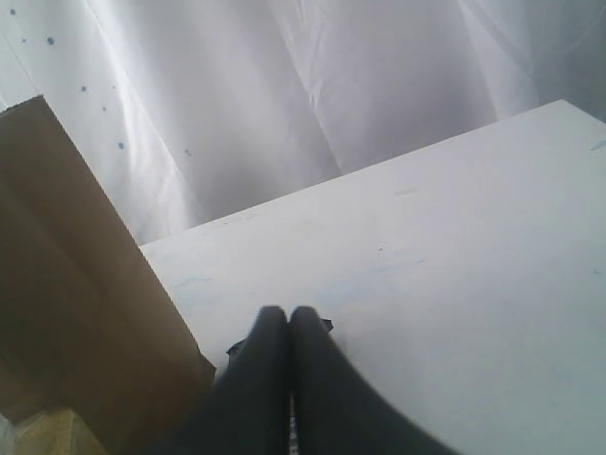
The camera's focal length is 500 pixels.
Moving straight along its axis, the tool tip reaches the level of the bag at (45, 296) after 0.166 meters.
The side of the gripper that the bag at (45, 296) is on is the left.
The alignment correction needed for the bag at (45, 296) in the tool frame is 0.136 meters to the left and 0.081 meters down.
